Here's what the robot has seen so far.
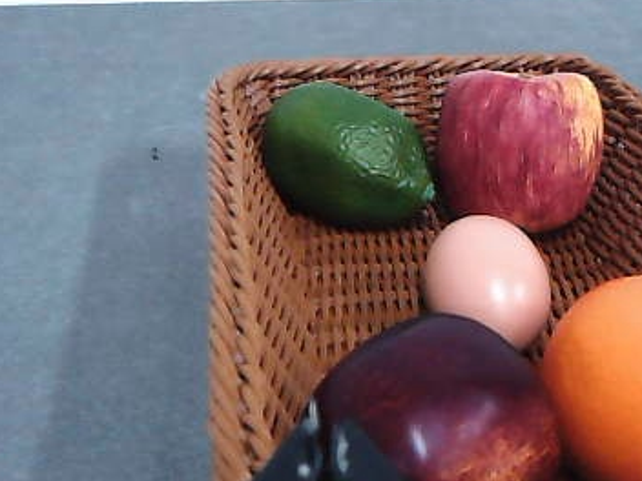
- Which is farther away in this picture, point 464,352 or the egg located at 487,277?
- The egg located at 487,277
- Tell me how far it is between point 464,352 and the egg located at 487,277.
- 7.3 centimetres
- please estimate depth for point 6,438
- 28.2 centimetres
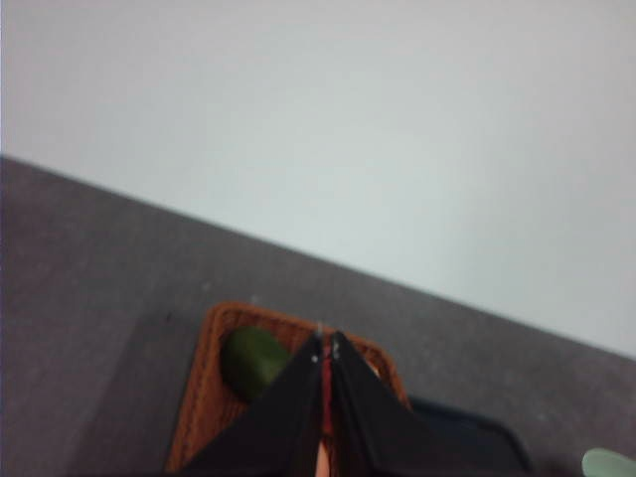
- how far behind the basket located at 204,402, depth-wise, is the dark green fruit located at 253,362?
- 6.7 centimetres
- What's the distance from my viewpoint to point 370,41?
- 66.7 centimetres
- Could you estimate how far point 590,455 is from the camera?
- 49.0 centimetres
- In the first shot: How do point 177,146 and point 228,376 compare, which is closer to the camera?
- Point 228,376
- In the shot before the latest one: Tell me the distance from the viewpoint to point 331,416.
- 21.0 centimetres
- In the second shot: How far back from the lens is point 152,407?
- 38.2 centimetres
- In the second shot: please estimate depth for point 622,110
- 75.6 centimetres
